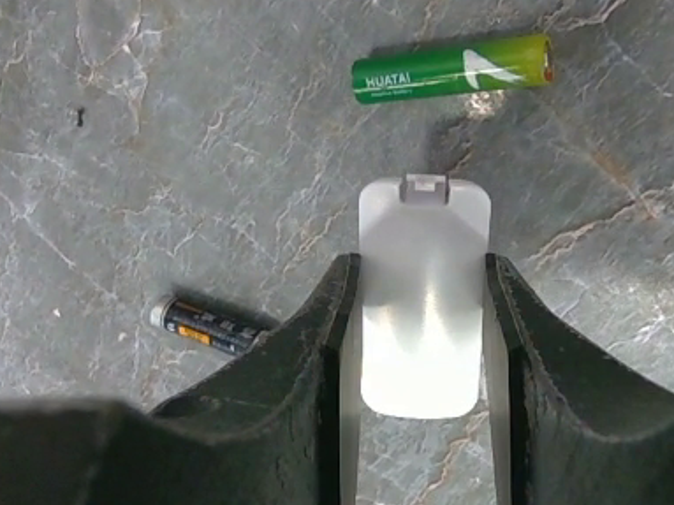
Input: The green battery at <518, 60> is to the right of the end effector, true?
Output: yes
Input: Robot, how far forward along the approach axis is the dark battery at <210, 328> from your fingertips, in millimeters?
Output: ~13mm
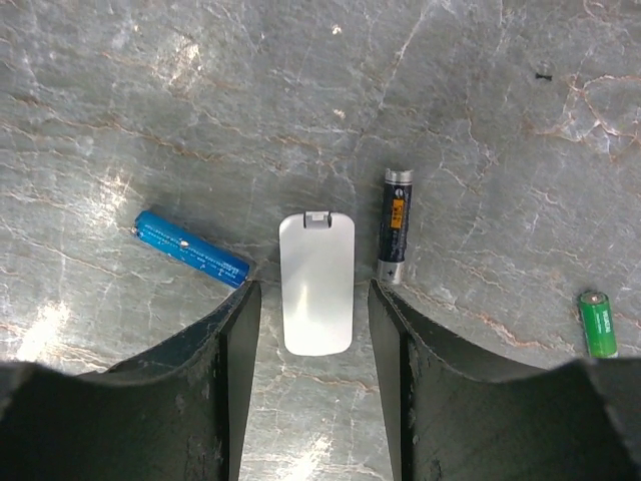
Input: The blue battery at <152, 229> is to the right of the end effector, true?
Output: no
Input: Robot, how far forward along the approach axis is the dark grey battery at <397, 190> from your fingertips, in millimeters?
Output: ~20mm
